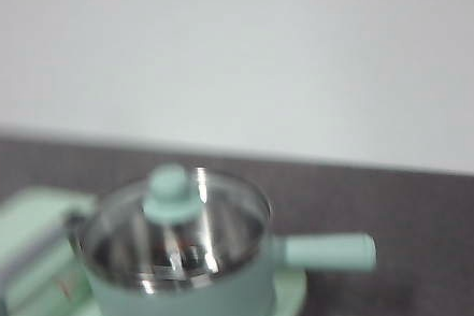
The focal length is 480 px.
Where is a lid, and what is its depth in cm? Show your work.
Pixel: (177, 229)
Edges: (95, 272), (254, 187)
Apparent size = √((254 − 95)² + (272 − 187)²) = 180 px
Actual size ≈ 15.1 cm
Distance = focal length × actual size / apparent size = 480 × 15.1 / 180 = 40.3 cm
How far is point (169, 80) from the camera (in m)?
0.81
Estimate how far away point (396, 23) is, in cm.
64.3
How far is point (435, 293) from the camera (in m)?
0.51
